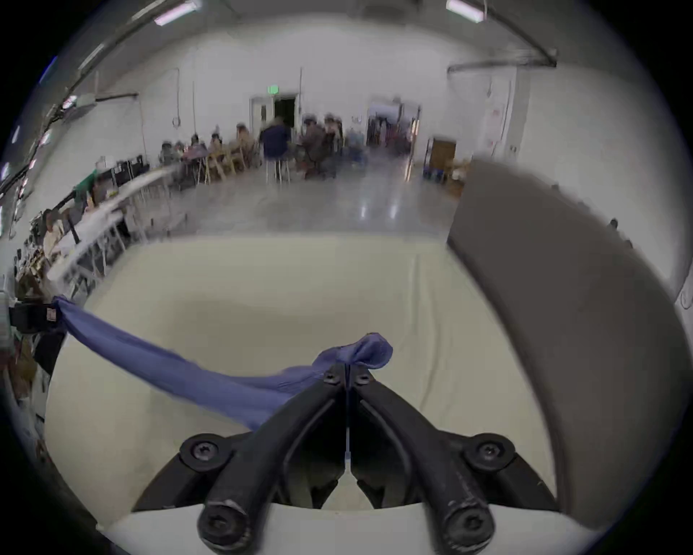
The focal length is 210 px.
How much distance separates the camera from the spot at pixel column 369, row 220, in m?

2.011 m

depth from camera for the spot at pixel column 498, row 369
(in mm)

421 mm

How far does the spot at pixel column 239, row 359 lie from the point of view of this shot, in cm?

42.4 cm

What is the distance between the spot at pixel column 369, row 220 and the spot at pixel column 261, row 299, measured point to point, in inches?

65.1 in

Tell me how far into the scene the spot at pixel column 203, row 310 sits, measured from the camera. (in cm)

51.3 cm

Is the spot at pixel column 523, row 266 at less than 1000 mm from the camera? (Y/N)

Y

